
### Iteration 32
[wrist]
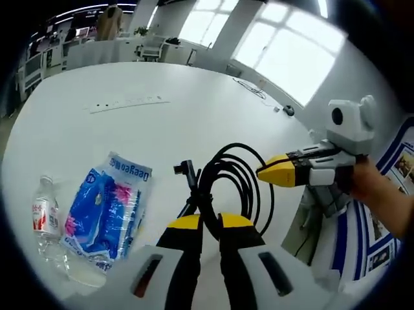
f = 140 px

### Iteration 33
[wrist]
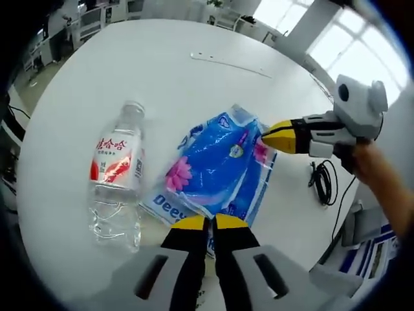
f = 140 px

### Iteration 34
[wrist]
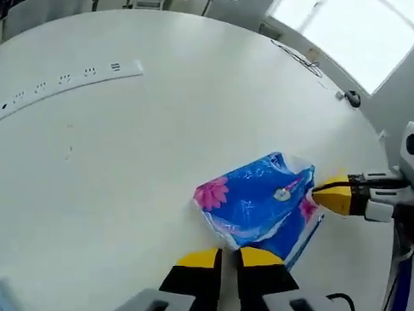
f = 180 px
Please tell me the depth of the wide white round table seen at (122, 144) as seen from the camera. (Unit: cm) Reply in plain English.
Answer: 15.9 cm.
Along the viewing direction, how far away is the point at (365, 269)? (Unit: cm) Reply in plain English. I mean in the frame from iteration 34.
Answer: It's roughly 15.5 cm from the lens.
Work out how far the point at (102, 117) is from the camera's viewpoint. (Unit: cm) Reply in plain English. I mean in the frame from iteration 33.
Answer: 15.8 cm or so.
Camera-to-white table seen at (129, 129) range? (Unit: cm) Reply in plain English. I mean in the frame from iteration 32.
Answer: Close to 30.1 cm.
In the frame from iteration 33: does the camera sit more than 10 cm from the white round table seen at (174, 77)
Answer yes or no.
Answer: yes
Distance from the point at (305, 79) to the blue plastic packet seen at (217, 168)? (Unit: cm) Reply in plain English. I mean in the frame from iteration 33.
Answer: 101.1 cm
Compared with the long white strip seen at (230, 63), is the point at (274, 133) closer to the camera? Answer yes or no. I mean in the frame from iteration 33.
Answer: yes
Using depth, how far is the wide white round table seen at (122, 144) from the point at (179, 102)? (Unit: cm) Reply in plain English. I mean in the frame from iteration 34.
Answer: Around 9.8 cm.
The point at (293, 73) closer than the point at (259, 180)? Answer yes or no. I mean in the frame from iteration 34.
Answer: no
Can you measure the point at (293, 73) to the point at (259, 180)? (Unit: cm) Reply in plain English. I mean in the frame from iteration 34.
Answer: Approximately 63.1 cm.
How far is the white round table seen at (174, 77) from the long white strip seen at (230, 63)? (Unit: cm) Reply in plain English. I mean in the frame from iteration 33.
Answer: Roughly 21.0 cm in a straight line.
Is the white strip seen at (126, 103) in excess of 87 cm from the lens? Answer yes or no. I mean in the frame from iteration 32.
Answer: no
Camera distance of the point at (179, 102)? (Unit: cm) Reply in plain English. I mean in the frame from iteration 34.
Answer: The point at (179, 102) sits about 22.5 cm away.
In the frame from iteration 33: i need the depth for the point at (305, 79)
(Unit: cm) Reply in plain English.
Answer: Estimated at 68.1 cm.
